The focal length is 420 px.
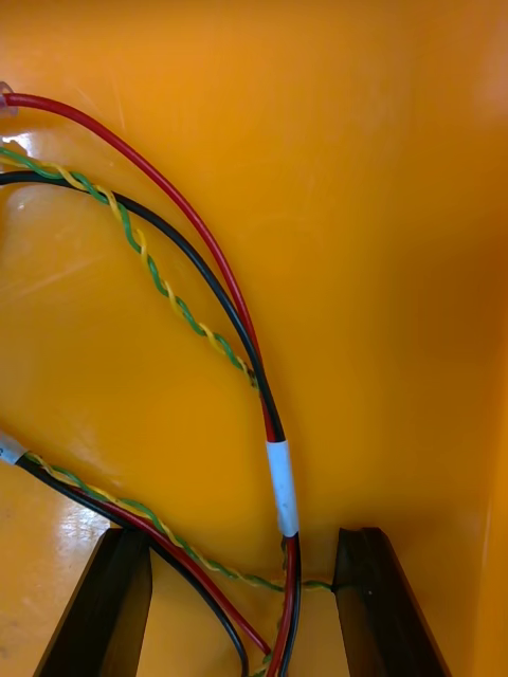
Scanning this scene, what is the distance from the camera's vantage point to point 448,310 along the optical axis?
83 mm

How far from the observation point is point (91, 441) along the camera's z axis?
9.1 centimetres

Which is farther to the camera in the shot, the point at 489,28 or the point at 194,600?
the point at 194,600

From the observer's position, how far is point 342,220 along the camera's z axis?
78 mm

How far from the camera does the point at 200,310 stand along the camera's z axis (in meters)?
0.083

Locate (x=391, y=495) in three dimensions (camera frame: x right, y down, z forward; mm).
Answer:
(34, 36, 95)

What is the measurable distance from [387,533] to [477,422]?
34mm

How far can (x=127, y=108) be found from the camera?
0.073 metres

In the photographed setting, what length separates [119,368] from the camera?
8.6 cm

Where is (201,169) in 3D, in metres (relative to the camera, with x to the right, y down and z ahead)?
(-0.008, -0.031, 0.076)

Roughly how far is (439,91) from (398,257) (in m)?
0.029

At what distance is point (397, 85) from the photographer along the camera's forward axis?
2.83 inches

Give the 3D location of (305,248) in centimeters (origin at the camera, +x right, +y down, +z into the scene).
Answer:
(1.2, -1.7, 8.0)

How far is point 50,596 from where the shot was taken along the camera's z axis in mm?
104

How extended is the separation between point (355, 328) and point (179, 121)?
5.1 cm

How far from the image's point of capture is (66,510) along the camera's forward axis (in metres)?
0.097

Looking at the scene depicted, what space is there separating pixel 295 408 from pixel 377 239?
0.038 m

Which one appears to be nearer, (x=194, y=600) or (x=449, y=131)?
(x=449, y=131)

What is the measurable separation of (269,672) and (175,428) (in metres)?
0.070

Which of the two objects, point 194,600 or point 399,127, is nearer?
point 399,127
